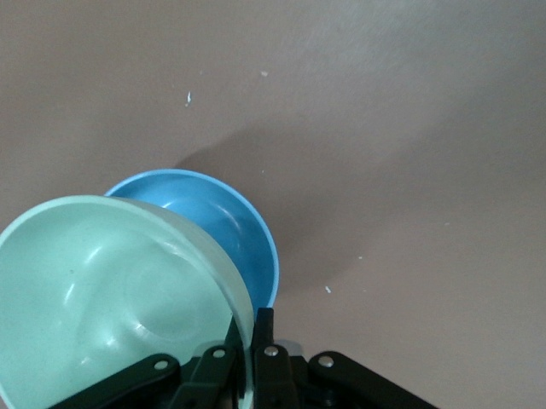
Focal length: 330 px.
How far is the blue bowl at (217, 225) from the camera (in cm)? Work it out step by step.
Physical size ≈ 11.2 cm
Edge pixels: (145, 172), (278, 279)
Apparent size = √((278 − 145)² + (279 − 172)²) = 171 px
Distance = focal length × physical size / apparent size = 330 × 11.2 / 171 = 21.6 cm
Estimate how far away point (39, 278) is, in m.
0.164
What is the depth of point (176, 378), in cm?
10.8
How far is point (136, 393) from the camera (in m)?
0.097
